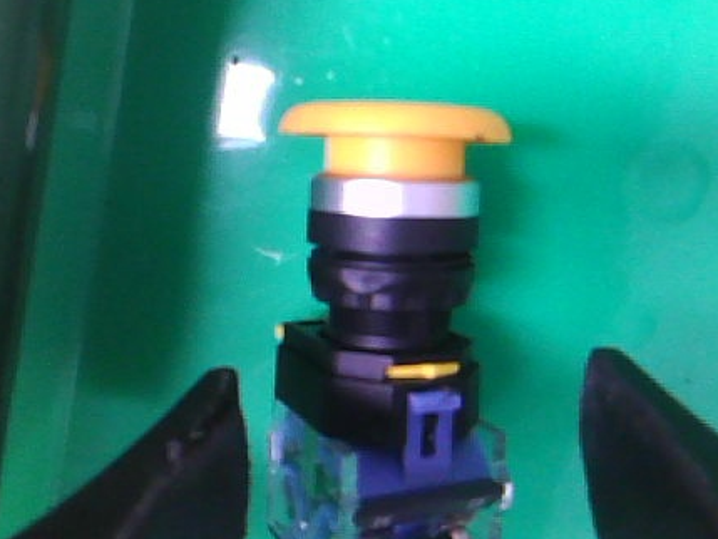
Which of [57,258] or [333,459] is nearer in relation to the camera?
[333,459]

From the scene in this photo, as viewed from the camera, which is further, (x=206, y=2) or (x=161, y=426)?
(x=206, y=2)

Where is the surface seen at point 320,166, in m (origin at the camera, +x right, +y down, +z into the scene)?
(-0.007, -0.019, 0.154)

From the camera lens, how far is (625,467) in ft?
0.324

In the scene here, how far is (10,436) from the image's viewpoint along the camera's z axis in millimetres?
122

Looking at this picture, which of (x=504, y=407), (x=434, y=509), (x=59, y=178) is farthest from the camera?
(x=504, y=407)

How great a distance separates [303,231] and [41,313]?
0.047 metres

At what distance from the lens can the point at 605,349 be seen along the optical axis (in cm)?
11.6

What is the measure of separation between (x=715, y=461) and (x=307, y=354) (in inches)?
2.35

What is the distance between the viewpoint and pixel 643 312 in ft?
0.518

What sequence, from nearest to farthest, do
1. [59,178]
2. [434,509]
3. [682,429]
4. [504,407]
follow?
[682,429], [434,509], [59,178], [504,407]

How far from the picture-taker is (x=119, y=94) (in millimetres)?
150

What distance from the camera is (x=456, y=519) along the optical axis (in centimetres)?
12.0

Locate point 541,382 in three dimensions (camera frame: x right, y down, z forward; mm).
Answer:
(36, 22, 160)

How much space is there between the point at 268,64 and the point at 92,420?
2.95 inches

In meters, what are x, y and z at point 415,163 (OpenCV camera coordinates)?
(0.008, -0.015, 0.116)

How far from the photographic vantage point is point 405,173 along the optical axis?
0.116 m

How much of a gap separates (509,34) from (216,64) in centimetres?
5.4

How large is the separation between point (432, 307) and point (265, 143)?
5.2 centimetres

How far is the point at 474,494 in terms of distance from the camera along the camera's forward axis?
118 mm

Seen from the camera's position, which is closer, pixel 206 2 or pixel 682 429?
pixel 682 429

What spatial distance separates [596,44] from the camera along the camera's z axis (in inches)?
5.85

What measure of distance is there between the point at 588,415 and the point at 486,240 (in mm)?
49
